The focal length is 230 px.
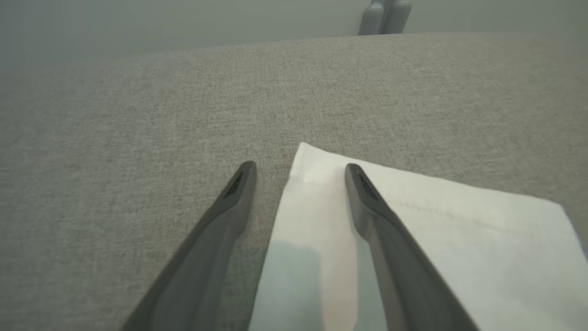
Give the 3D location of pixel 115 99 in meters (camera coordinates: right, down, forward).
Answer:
(-0.093, -0.031, 0.115)

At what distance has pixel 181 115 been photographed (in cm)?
11.0

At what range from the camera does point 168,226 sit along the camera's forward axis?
8.1 centimetres

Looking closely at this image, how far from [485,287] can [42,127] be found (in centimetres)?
20.4

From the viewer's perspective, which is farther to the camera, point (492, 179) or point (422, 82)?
point (422, 82)

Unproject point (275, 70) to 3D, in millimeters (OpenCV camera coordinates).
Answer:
(-9, -50, 126)

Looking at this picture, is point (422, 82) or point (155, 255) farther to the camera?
point (422, 82)

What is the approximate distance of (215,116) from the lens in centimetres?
10.9

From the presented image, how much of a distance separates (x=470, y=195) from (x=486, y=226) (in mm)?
13

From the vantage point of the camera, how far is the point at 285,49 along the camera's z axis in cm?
13.5

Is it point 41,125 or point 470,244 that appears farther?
point 41,125

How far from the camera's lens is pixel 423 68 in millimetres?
126

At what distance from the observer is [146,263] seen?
77 mm

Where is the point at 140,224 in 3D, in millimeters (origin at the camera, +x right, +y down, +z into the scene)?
(-56, 24, 82)

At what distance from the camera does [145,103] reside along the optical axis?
0.373 ft

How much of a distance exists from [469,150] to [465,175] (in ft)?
0.046

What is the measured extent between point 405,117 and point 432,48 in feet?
0.210

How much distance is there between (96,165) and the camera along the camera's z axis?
3.78 inches

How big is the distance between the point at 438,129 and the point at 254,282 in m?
0.103

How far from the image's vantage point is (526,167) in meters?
0.095
